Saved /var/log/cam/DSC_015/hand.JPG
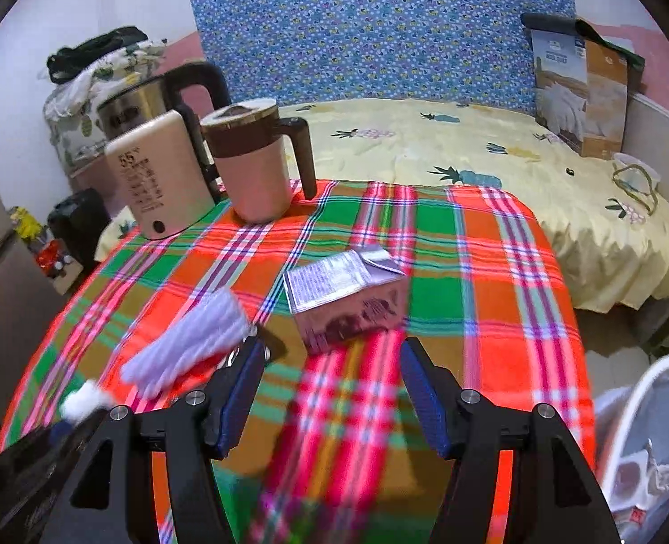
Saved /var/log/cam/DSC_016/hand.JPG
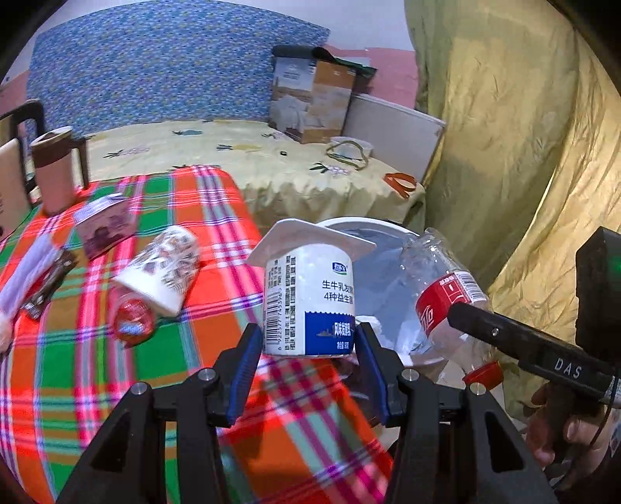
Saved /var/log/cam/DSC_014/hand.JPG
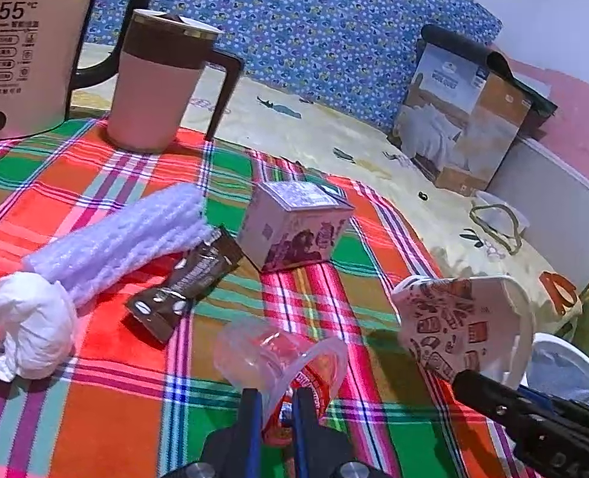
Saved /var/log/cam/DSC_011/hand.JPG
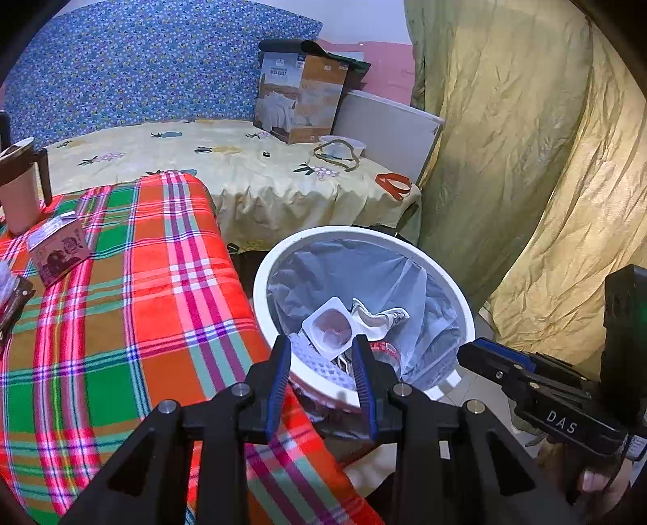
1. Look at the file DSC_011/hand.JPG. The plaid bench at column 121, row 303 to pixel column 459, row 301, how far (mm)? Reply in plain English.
Taking depth into account, the plaid bench at column 121, row 303 and pixel column 459, row 301 are 354 mm apart.
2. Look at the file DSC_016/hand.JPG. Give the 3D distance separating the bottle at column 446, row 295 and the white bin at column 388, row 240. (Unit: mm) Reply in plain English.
Going straight from the bottle at column 446, row 295 to the white bin at column 388, row 240 covers 222 mm.
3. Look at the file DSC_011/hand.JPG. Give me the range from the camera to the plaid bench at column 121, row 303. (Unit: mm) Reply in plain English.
The plaid bench at column 121, row 303 appears at a camera distance of 167 mm.
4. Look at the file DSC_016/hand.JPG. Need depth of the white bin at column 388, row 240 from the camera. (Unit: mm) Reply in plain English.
The distance between the camera and the white bin at column 388, row 240 comes out to 363 mm.
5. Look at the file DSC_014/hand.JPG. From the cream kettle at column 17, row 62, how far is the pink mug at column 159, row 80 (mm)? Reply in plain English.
distance from the cream kettle at column 17, row 62 to the pink mug at column 159, row 80 is roughly 139 mm
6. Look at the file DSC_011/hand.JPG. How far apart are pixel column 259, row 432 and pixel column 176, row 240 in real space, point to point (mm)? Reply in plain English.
The distance of pixel column 259, row 432 from pixel column 176, row 240 is about 253 mm.
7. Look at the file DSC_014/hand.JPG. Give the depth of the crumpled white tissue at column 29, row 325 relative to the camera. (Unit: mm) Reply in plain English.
The distance between the lens and the crumpled white tissue at column 29, row 325 is 106 mm.
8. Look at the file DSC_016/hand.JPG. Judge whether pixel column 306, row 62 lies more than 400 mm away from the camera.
Yes
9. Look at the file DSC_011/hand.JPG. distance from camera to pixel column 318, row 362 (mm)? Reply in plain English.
The range from the camera to pixel column 318, row 362 is 265 mm.
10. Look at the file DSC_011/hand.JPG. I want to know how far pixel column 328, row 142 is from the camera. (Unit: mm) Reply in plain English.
The depth of pixel column 328, row 142 is 1018 mm.
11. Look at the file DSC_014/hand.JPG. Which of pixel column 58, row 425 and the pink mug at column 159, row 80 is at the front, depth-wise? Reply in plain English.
Between pixel column 58, row 425 and the pink mug at column 159, row 80, the one that comes first in depth is pixel column 58, row 425.
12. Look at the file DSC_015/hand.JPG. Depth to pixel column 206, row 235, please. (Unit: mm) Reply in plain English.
From the lens, pixel column 206, row 235 is about 313 mm away.
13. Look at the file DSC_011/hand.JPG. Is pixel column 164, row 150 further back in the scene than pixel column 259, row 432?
Yes
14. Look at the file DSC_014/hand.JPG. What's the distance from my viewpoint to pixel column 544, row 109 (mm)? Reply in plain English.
The camera is separated from pixel column 544, row 109 by 1214 mm.
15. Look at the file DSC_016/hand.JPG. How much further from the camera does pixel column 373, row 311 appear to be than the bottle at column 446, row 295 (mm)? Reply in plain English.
Pixel column 373, row 311 is more remote from the camera than the bottle at column 446, row 295 by 241 mm.
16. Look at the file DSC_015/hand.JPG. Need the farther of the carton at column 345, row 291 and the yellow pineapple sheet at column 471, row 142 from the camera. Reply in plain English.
As for the carton at column 345, row 291 and the yellow pineapple sheet at column 471, row 142, the farther away is the yellow pineapple sheet.
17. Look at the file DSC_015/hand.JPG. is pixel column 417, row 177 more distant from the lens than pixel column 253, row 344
Yes
